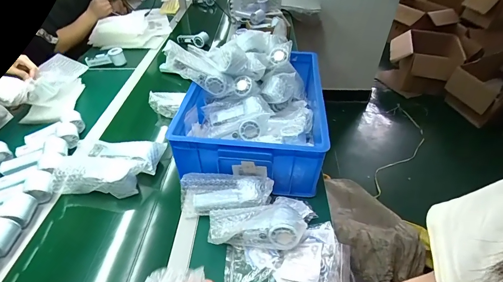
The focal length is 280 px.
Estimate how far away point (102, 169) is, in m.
0.69
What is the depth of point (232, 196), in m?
0.60
